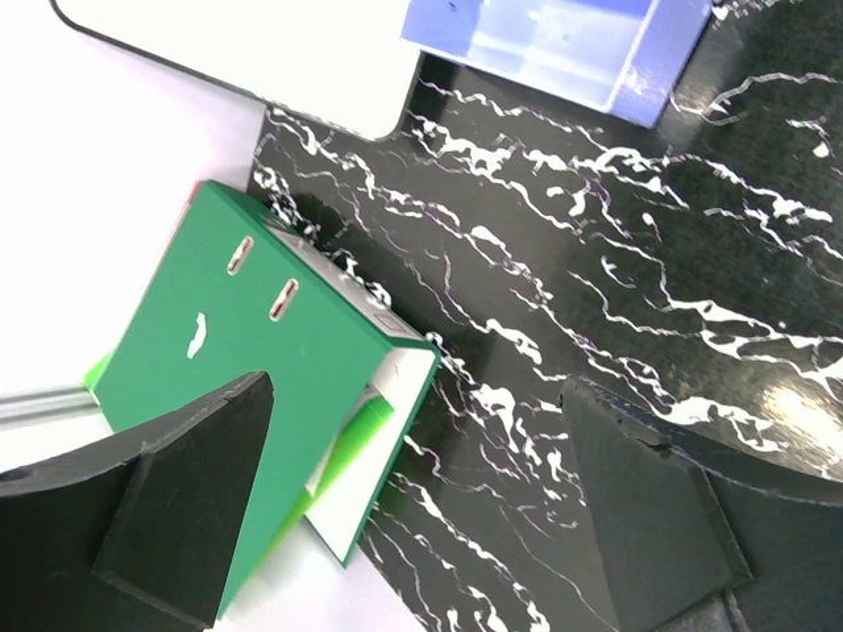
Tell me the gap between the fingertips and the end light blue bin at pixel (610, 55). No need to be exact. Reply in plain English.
The straight-line distance between the gripper tips and the end light blue bin at pixel (610, 55) is 29 cm.
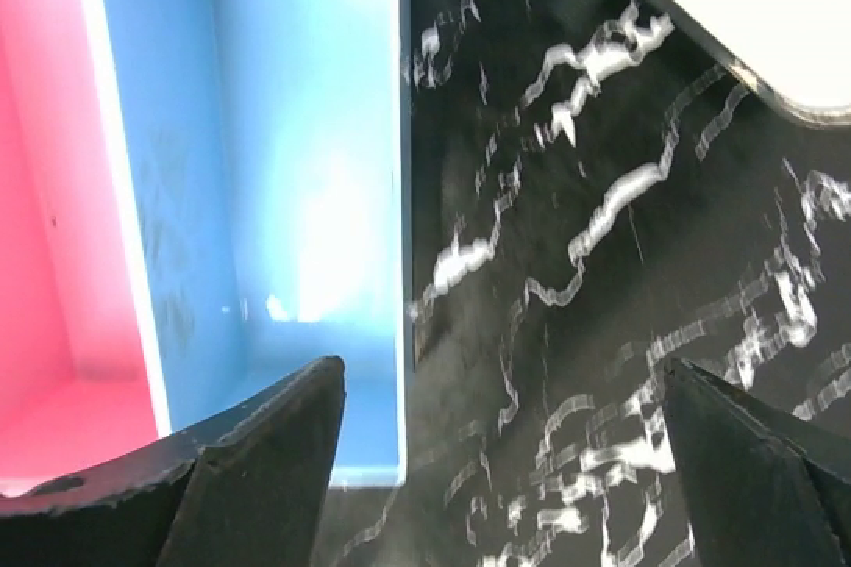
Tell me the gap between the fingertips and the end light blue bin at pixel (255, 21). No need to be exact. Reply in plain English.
The straight-line distance between the gripper tips and the end light blue bin at pixel (255, 21) is 16 cm.
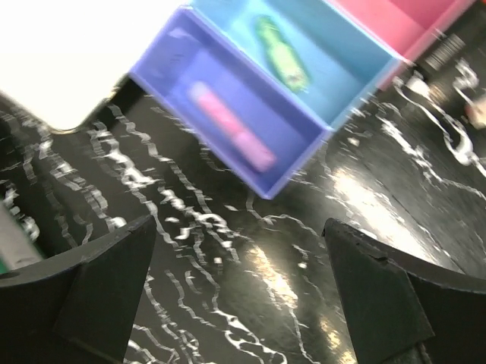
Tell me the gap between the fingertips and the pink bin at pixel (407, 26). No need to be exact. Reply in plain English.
The straight-line distance between the gripper tips and the pink bin at pixel (407, 26) is 27 cm.
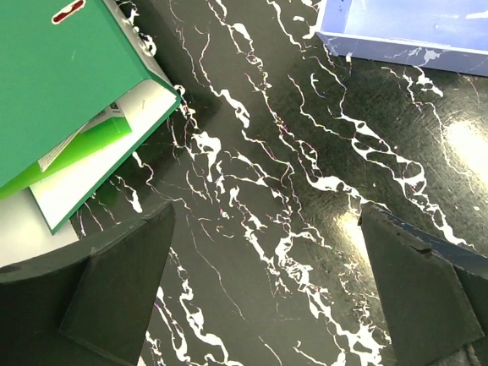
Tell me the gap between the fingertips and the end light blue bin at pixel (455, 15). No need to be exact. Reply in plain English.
The straight-line distance between the gripper tips and the end light blue bin at pixel (455, 15) is 26 cm.
